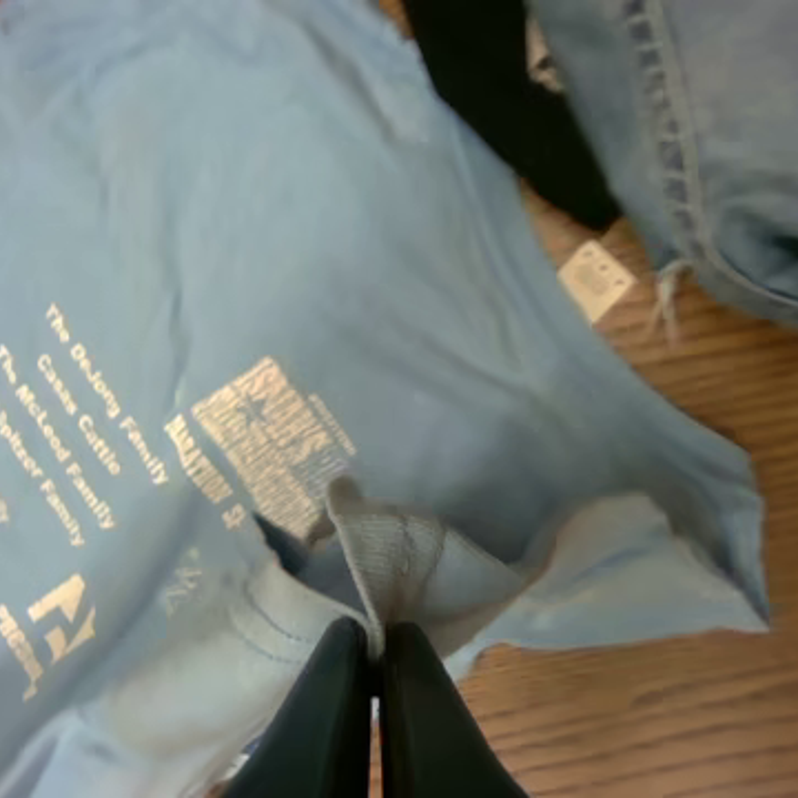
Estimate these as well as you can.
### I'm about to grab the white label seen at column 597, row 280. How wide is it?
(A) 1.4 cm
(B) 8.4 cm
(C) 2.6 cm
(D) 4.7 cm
(C) 2.6 cm

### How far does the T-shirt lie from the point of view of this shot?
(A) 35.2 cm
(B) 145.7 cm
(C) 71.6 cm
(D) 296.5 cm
(A) 35.2 cm

